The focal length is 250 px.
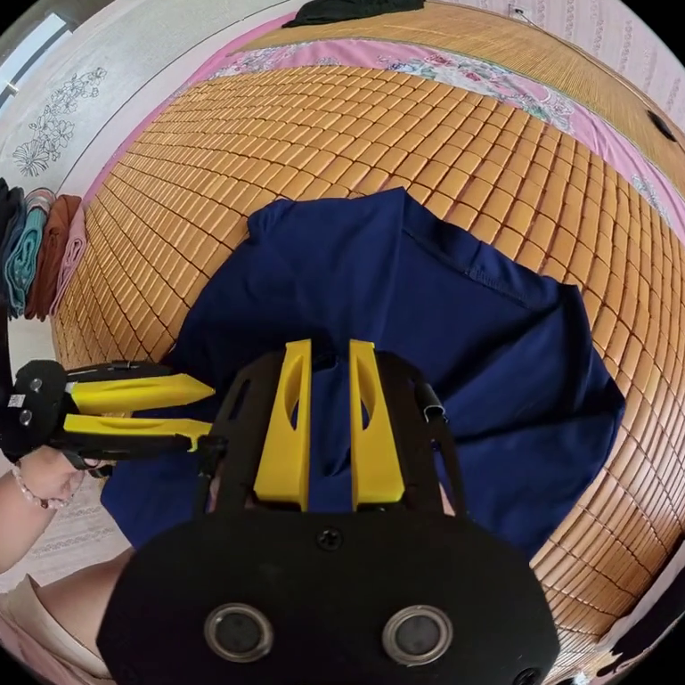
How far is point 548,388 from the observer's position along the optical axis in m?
0.172

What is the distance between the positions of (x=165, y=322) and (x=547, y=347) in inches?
16.89

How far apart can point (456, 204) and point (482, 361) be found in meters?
0.165

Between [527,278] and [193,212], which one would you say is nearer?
[527,278]

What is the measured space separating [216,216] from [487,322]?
0.350m

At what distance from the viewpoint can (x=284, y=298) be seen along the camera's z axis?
0.784ft

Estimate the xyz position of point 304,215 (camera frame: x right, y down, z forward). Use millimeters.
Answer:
(-41, -138, 250)

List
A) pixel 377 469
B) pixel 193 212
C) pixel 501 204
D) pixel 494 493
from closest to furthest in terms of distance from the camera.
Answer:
pixel 377 469 < pixel 494 493 < pixel 501 204 < pixel 193 212

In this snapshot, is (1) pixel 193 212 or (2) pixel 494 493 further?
(1) pixel 193 212

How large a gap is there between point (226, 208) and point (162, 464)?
344 mm

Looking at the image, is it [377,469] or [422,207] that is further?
[422,207]

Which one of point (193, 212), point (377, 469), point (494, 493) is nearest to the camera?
point (377, 469)

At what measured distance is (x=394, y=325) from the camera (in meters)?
0.217

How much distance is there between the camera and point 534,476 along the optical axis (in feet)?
0.532

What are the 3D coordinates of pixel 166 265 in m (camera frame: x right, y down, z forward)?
(-0.257, -0.115, 0.302)

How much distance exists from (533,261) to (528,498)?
221 millimetres

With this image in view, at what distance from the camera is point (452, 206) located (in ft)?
0.746

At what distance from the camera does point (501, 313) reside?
19.6 centimetres

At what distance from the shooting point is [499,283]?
19.9 centimetres

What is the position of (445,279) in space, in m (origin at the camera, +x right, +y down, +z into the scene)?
(0.094, -0.057, 0.213)

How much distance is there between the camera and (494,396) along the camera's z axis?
185 millimetres

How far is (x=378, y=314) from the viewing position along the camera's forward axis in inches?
8.66

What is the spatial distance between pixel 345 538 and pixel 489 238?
0.267 metres
